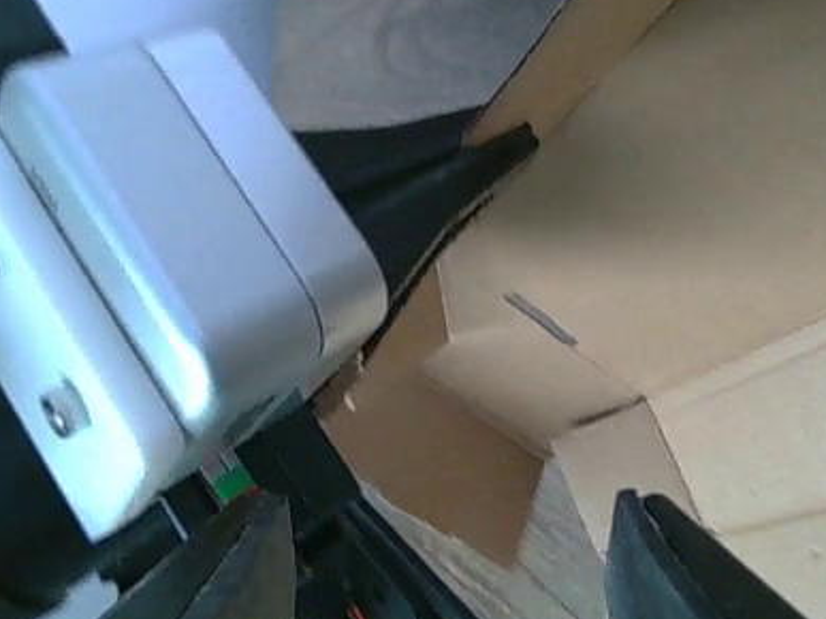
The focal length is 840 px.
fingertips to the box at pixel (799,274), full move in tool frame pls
3.9 in to the right / 1.4 in down / 5.4 in forward.
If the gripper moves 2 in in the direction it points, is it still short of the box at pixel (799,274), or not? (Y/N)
Y.
